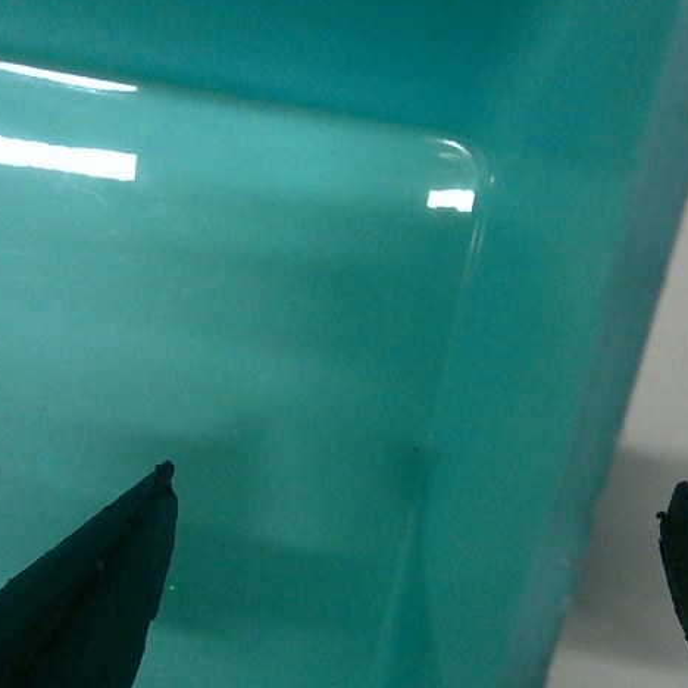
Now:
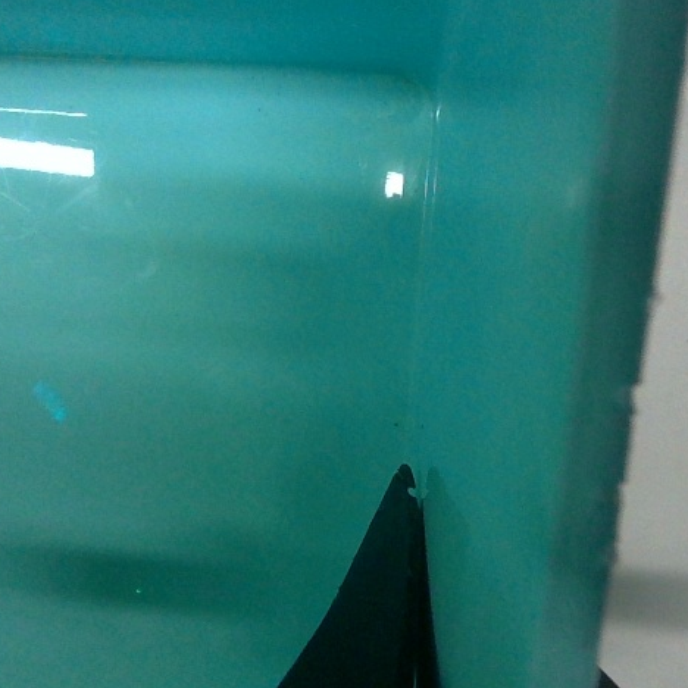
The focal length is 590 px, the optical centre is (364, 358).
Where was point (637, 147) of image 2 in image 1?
[642, 212]
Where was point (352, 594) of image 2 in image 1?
on the gripper
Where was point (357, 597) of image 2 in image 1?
on the gripper
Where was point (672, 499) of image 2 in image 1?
hidden
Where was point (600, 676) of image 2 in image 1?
on the gripper
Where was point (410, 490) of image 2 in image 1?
on the gripper
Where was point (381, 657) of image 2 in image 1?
on the gripper
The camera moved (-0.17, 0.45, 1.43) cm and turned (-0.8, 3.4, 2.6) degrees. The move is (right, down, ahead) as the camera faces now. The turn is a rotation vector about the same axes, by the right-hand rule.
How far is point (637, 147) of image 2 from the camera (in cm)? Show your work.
Match in image 1: (642, 212)
Lens distortion: small
Without the rotation = (642, 212) rotated by (0.8, -3.4, -2.6) degrees = (594, 196)
Parallax in y = 196 - 147 = 49 px
Pixels from centre = 196 - 358 = -162 px
Depth = (focal length × move down - pixels from centre × move ahead) / parallax = (590 × 0.45 - (-162) × 1.43) / 49 = (265.5 - (-231.66)) / 49 = 497.16 / 49 = 10.1 cm
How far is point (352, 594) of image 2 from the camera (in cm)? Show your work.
Match in image 1: it moves with the camera, so can't triangulate
Depth by eye ≈ 7.1 cm
